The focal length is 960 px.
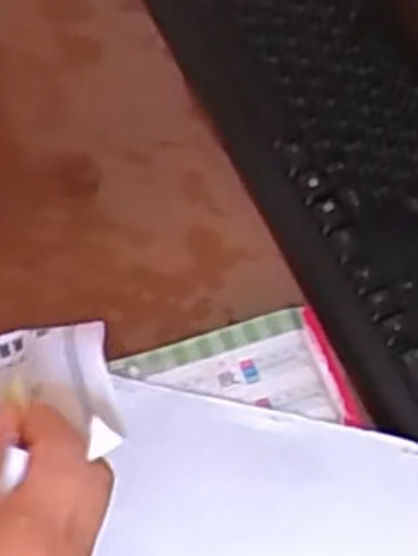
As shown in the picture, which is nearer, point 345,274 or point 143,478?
point 143,478

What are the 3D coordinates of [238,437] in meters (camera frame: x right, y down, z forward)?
(0.017, 0.092, 0.551)

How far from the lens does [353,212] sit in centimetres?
62.9

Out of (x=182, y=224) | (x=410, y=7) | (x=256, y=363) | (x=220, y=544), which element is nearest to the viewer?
(x=220, y=544)

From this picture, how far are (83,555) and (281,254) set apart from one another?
0.34m

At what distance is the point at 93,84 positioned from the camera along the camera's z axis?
0.69m

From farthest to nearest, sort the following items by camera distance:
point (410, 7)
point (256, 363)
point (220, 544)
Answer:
point (410, 7), point (256, 363), point (220, 544)

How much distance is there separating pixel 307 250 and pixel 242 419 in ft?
0.42

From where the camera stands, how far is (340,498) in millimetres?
535

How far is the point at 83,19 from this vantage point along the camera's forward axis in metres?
0.71

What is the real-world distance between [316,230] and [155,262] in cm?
10.6

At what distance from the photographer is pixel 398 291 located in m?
0.60

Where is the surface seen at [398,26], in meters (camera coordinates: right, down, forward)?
(0.131, -0.173, 0.690)

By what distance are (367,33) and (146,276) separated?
0.776 ft

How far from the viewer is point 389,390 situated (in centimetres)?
58.0

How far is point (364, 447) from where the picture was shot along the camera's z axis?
21.81 inches

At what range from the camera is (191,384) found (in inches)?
22.35

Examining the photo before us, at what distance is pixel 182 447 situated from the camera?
21.39 inches

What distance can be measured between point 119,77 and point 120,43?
0.03 metres

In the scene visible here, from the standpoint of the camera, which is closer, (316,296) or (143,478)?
(143,478)

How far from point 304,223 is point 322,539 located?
20.9 centimetres

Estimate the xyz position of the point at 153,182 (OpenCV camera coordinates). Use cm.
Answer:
(-3.8, -6.4, 65.5)
